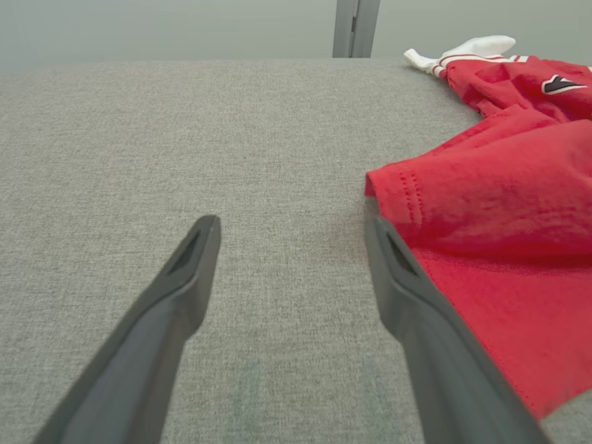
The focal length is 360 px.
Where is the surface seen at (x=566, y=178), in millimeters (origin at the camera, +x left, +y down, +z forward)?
(-117, -19, 156)

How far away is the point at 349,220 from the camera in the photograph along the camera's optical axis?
20.3 cm

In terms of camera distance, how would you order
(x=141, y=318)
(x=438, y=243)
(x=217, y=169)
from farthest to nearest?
1. (x=217, y=169)
2. (x=438, y=243)
3. (x=141, y=318)

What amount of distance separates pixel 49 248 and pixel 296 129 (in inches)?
6.86

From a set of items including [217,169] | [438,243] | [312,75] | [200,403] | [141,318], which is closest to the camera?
[141,318]

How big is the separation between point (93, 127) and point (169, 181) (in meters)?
0.098

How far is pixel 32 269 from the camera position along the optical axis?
17.4cm

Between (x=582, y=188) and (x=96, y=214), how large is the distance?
24.1 cm

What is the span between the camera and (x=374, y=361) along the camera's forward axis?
0.154m

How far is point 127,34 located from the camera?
59.6 cm

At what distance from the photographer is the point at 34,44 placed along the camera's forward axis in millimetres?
582

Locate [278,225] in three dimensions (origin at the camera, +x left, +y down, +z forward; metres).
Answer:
(0.009, 0.002, 0.199)

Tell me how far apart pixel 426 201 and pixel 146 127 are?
20.7cm

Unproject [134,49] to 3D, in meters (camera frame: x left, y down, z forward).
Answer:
(0.286, -0.307, 0.615)

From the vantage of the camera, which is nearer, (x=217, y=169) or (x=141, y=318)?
(x=141, y=318)

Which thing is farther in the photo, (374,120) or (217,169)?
(374,120)

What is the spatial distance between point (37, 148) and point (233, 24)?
475mm

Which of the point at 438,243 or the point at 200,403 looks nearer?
the point at 200,403

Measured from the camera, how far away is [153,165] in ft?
0.756

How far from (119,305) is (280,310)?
0.074m

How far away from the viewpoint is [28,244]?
7.26 inches

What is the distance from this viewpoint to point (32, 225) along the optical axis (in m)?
0.194

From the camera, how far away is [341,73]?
1.142 feet
